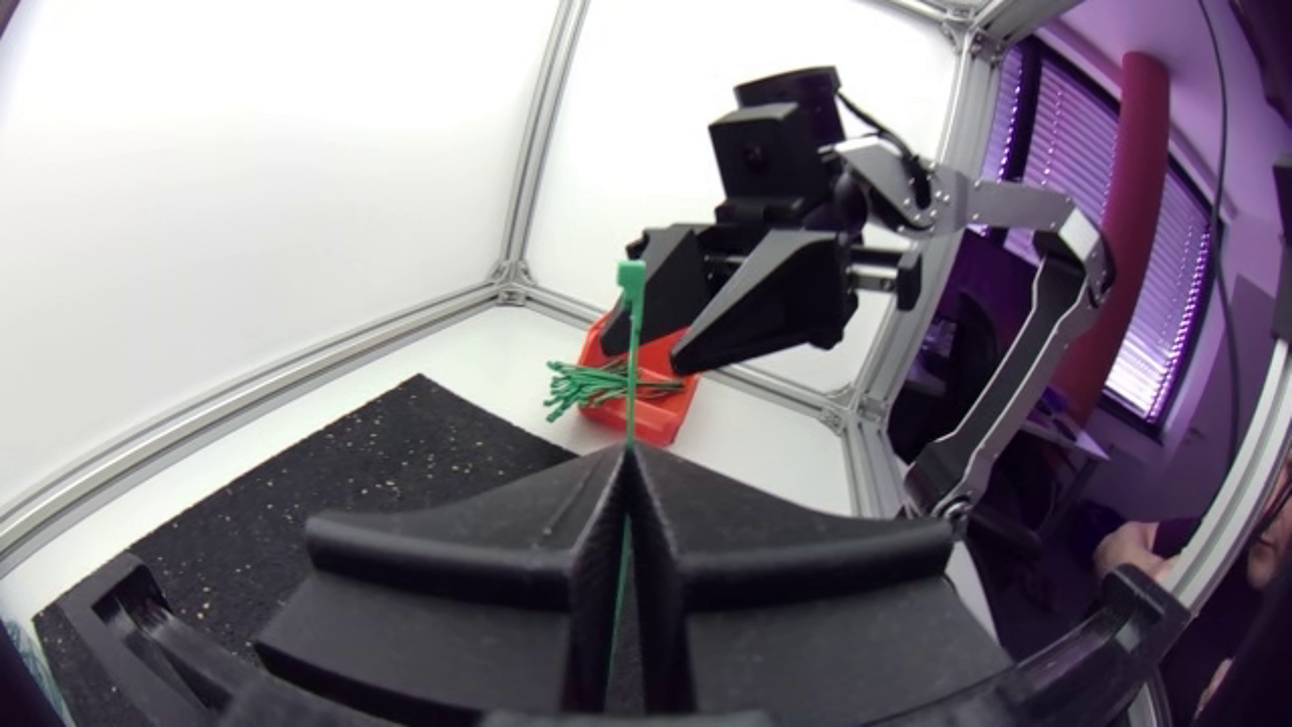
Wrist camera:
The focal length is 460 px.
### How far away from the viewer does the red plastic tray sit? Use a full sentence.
The distance from the camera to the red plastic tray is 52.8 cm.

